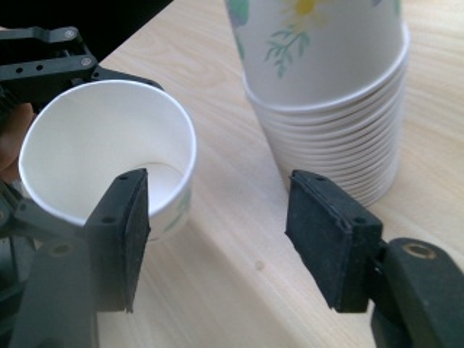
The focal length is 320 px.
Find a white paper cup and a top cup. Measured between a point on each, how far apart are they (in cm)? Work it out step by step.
White paper cup: pixel (113, 128), depth ≈ 15.9 cm
Top cup: pixel (321, 47), depth ≈ 11.0 cm
Gap in the image plane ≈ 8.7 cm
Depth gap = 15.9 - 11.0 = 4.9 cm
Total distance = √(gap in the image plane² + depth gap²) = √(8.7² + 4.9²) = 10.0 cm
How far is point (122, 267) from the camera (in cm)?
7.2
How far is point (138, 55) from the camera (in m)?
0.442
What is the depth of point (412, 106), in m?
0.216
